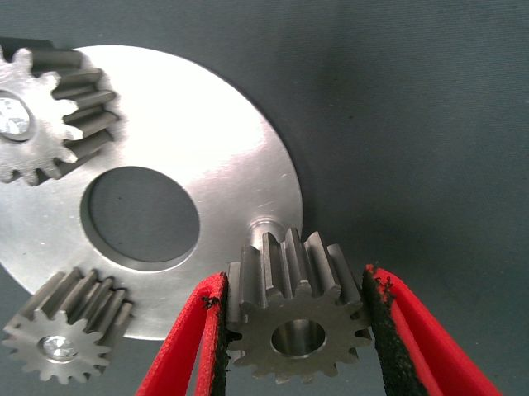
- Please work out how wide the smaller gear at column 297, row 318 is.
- 3.5 cm
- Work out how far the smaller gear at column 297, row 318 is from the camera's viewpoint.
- 8.3 cm
